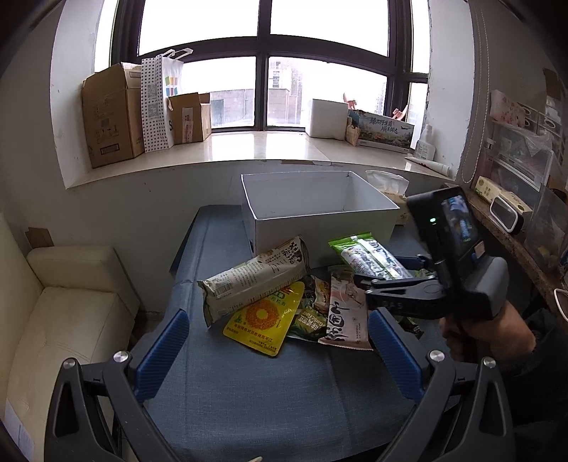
[request] Depth reading at the windowsill at [256, 145]? Reply in plain English.
[reply] From the look of it, the windowsill at [256, 145] is 0.689 metres from the camera.
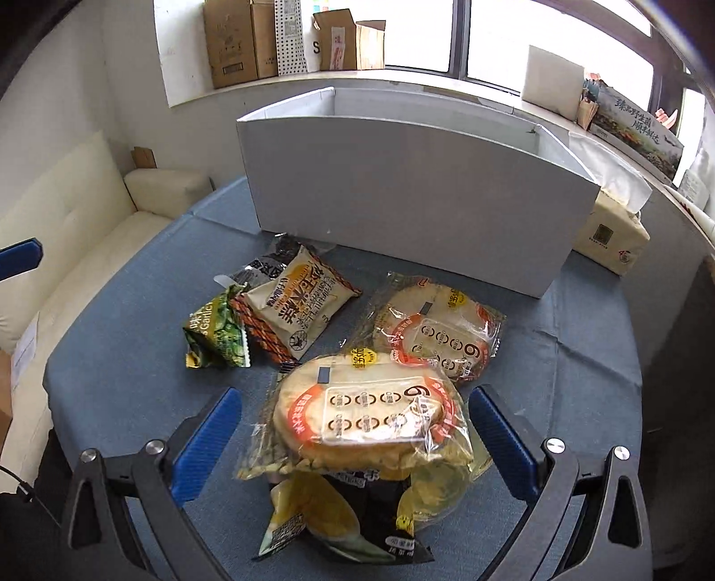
[request] Depth reading at the blue tablecloth at [135, 358]? Reply in plain English.
[reply] From the look of it, the blue tablecloth at [135, 358] is 0.176 metres from the camera.
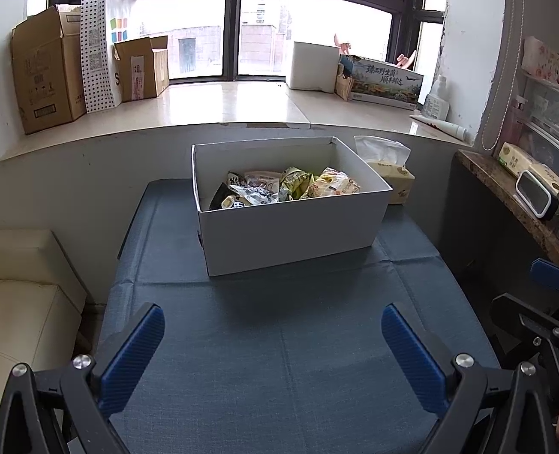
[request] Depth reading at the point at [86, 220]? Reply in plain English.
[reply] From the look of it, the point at [86, 220] is 0.596 metres from the camera.
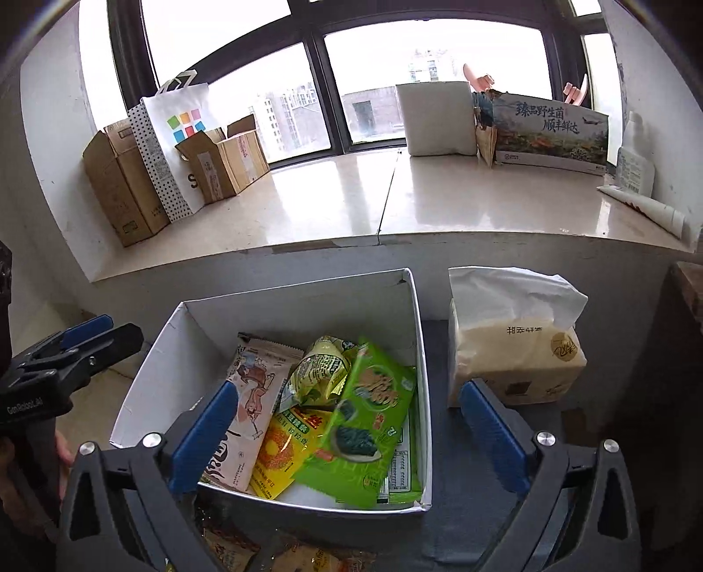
[request] Depth reading at the green seaweed packet at [369, 422]? Reply in plain English.
[reply] From the look of it, the green seaweed packet at [369, 422] is 0.224 metres from the camera.
